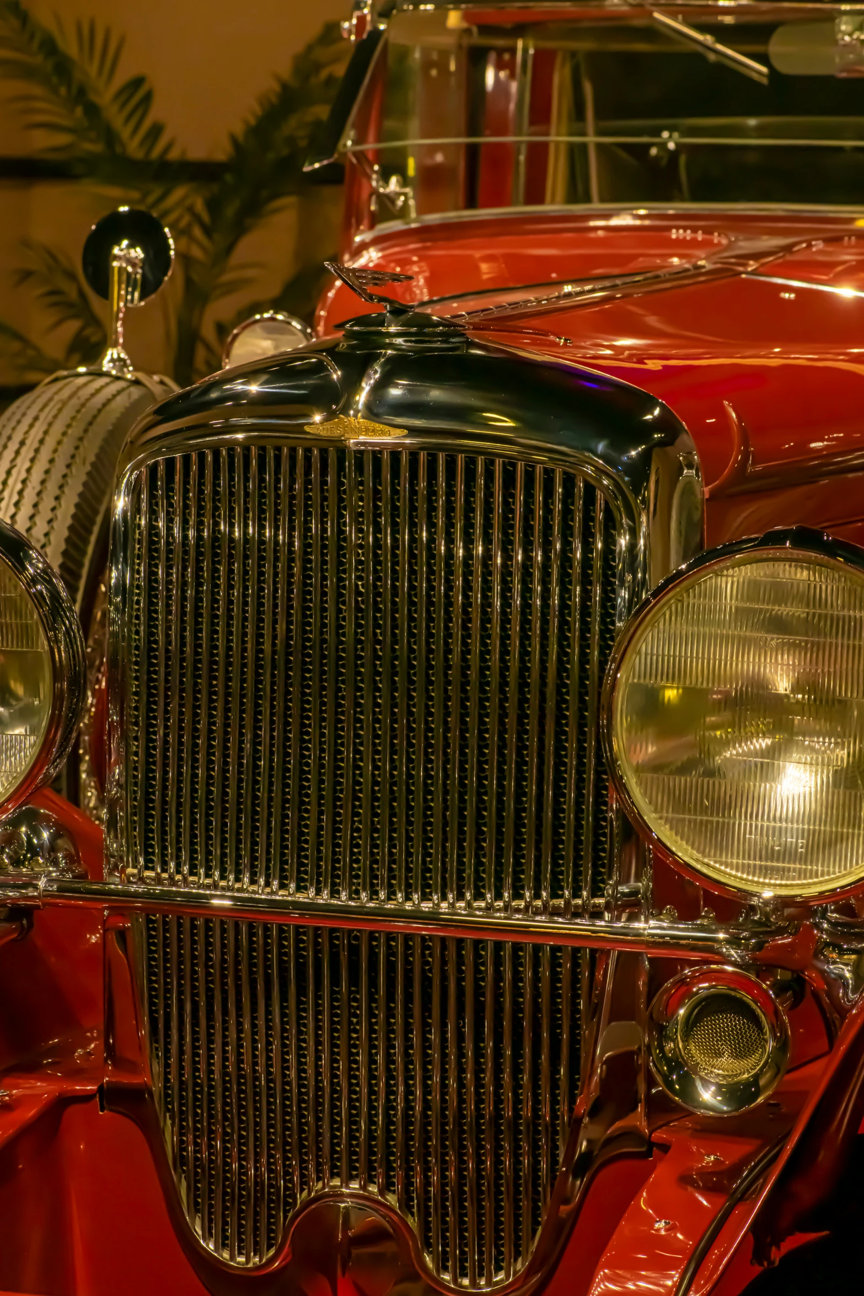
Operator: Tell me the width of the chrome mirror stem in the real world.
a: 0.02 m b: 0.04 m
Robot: b
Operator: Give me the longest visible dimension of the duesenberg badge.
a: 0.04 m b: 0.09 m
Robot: b
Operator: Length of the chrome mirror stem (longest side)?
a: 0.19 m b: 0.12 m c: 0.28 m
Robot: a
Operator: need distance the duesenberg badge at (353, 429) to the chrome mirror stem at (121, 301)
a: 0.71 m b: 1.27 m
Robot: b
